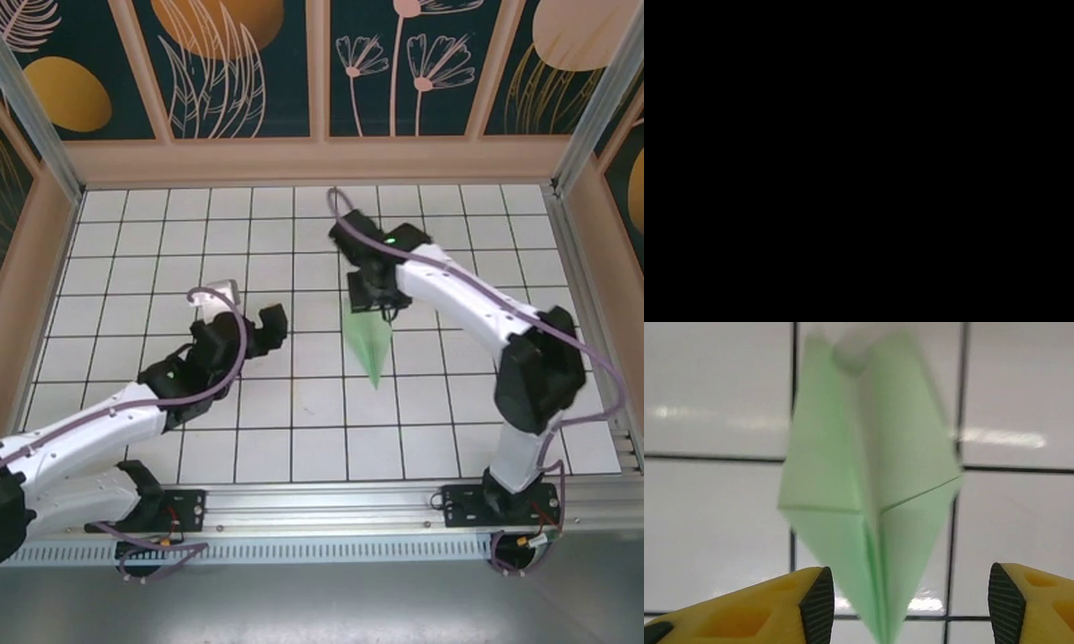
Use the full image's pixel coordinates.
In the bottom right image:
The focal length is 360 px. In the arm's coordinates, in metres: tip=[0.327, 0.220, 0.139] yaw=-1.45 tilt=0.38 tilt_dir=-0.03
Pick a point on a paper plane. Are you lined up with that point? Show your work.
Paper plane: pixel (871, 492)
Where the gripper would land: (896, 486)
Gap right in the image: about -0.015 m
Gap up in the image: about -0.003 m
Image right, in the arm's axes = (cos(yaw), sin(yaw)) = (cos(-1.45), sin(-1.45)) = (0.121, -0.993)
Image up, in the arm's axes = (-sin(yaw), cos(yaw)) = (0.993, 0.121)
Move = gap right * image right + gap up * image up = -0.015 * (0.121, -0.993) + (-0.003) * (0.993, 0.121) = (-0.005, 0.015) m
Goal = tip + move = (0.327, 0.220) + (-0.005, 0.015) = (0.322, 0.235) m
Distance to move = sqrt((-0.005)^2 + 0.015^2) = 0.016 m
Lined up (within 0.02 m)? 0.016 < 0.02, so yes
